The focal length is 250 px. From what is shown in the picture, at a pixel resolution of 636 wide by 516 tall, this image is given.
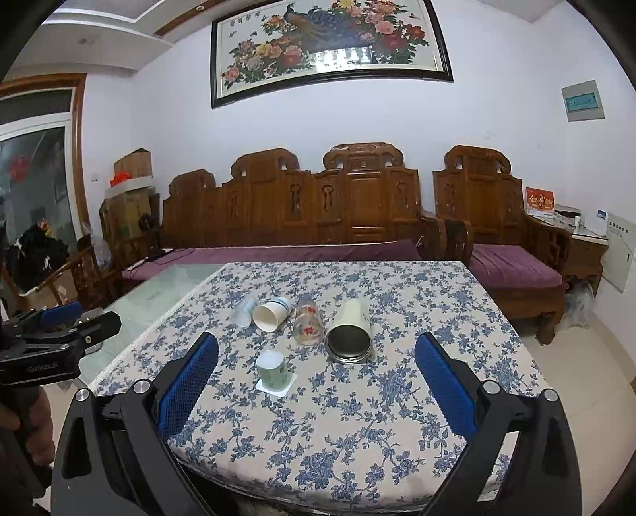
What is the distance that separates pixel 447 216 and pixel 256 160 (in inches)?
53.59

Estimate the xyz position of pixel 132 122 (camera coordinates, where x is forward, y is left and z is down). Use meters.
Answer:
(1.723, 1.983, -1.562)

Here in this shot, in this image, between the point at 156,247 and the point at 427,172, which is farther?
the point at 156,247

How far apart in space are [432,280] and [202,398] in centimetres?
71.6

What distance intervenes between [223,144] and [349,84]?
41.21 inches

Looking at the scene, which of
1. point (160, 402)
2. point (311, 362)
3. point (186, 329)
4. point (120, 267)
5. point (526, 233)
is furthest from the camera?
point (120, 267)

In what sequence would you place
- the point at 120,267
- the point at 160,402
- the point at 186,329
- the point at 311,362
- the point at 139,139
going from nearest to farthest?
the point at 160,402 → the point at 311,362 → the point at 186,329 → the point at 120,267 → the point at 139,139

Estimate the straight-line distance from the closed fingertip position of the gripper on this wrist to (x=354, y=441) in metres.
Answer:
0.27

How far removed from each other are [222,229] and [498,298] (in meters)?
1.83

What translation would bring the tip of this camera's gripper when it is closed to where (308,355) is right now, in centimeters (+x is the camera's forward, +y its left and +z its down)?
(35.2, 1.9, 14.5)

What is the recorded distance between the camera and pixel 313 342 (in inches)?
20.27

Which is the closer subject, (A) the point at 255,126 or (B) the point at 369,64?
(B) the point at 369,64

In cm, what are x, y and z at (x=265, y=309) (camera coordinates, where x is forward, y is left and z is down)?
(55.3, 11.8, 9.6)

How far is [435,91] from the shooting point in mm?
1185

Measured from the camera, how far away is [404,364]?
0.42 m

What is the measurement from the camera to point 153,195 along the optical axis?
192.4cm

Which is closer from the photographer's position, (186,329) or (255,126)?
(186,329)

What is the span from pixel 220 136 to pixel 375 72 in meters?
1.25

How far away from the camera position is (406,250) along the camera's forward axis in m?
1.31

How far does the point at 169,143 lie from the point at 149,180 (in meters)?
0.39

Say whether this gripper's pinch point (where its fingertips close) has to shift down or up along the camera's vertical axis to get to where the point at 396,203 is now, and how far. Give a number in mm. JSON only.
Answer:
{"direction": "up", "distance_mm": 443}

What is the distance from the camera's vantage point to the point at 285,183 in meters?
1.60

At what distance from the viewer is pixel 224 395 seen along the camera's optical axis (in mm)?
384

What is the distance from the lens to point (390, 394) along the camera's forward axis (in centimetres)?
36.1

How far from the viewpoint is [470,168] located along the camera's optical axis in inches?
50.25

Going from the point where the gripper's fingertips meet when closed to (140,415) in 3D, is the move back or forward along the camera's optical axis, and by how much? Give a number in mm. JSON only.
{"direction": "back", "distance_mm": 78}

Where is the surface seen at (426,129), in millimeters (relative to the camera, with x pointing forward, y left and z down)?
(1306, -720, -902)
